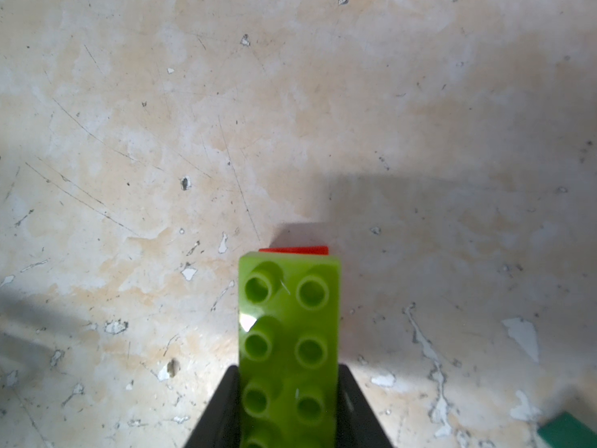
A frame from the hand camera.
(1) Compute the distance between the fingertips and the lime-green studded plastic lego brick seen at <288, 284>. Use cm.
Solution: approximately 3.8 centimeters
